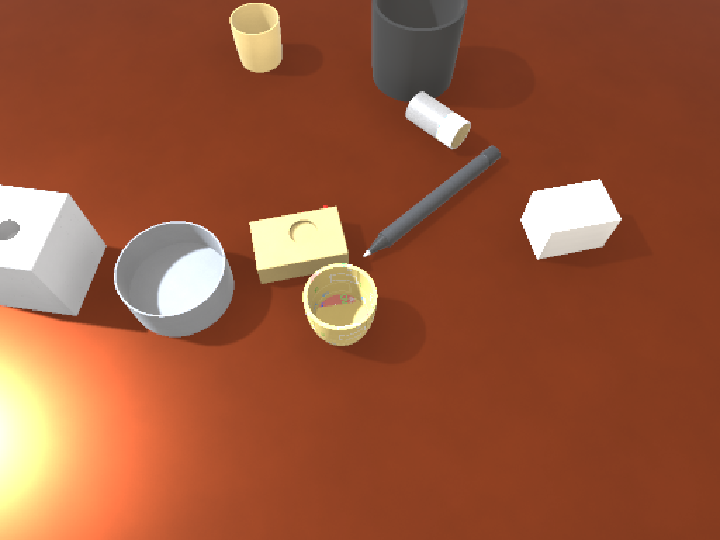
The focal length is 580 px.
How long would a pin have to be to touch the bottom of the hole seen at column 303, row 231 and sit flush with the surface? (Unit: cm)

0.3

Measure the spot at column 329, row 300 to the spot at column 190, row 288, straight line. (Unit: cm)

10.1

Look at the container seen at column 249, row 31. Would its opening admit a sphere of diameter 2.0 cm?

Yes.

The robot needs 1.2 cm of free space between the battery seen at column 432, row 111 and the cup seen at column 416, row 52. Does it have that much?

No.

